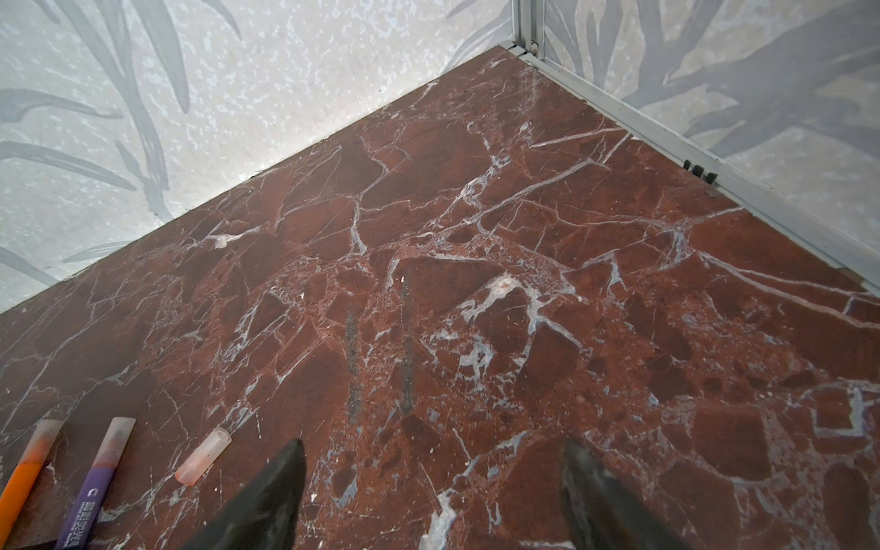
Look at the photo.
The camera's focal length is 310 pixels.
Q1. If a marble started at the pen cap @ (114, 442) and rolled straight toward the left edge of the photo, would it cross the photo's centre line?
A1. no

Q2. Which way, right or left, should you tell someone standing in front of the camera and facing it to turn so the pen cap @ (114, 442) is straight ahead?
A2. right

